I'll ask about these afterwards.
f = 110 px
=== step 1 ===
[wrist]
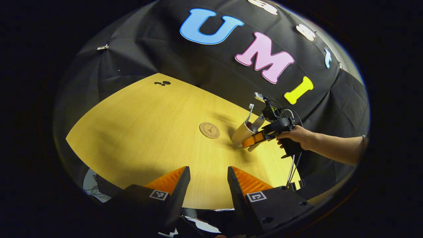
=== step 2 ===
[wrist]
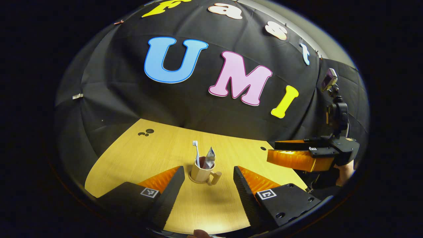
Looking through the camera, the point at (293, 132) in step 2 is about 81.8 centimetres away.
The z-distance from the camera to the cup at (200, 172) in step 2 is 32.4 centimetres.
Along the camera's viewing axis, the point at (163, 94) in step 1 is 46.8 centimetres out.
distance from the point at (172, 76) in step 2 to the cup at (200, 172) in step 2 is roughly 53.5 centimetres
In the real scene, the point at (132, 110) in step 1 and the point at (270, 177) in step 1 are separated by 62.7 centimetres, point to point.
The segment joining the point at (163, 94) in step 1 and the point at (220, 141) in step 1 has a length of 36.4 centimetres.
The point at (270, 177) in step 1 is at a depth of 34.4 centimetres.
